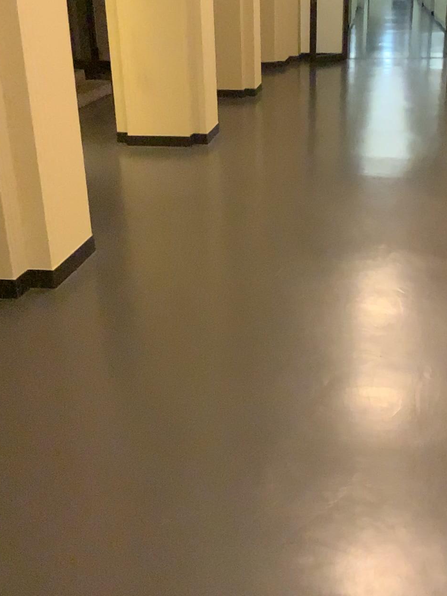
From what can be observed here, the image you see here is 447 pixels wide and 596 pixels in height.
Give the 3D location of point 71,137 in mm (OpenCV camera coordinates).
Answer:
(-752, -798, 3759)

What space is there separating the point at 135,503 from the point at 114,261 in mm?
1936

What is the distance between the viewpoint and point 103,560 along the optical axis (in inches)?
77.7

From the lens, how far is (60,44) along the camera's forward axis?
3580mm

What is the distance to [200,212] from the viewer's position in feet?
15.2

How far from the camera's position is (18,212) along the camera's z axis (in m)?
3.50

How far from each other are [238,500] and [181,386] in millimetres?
667

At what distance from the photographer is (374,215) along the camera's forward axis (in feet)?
14.7

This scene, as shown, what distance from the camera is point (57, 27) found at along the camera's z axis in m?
3.56

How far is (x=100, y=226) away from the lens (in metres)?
4.47

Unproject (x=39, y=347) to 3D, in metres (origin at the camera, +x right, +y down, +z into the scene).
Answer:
(-0.73, 0.20, 3.07)

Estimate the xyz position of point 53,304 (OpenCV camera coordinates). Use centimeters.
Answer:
(-76, 3, 344)

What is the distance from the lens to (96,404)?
2666 millimetres

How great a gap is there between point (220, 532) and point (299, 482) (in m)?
0.30

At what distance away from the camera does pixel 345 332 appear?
310 centimetres

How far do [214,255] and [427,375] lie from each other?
1.55 m

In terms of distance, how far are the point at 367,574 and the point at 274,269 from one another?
207 centimetres
